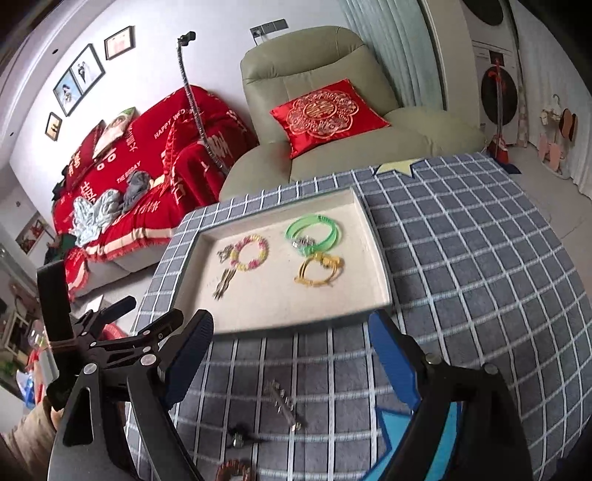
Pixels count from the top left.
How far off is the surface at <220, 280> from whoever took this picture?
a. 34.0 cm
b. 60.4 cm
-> a
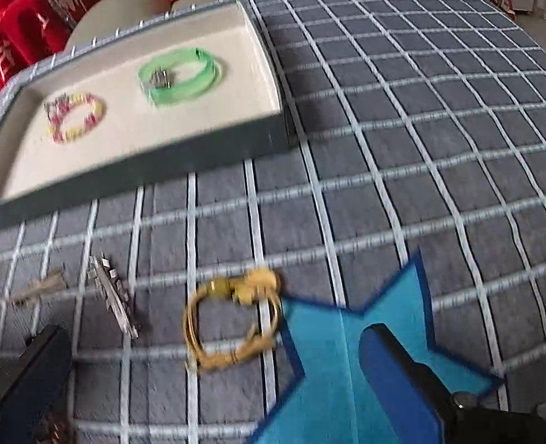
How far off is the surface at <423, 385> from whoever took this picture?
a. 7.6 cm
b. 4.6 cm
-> a
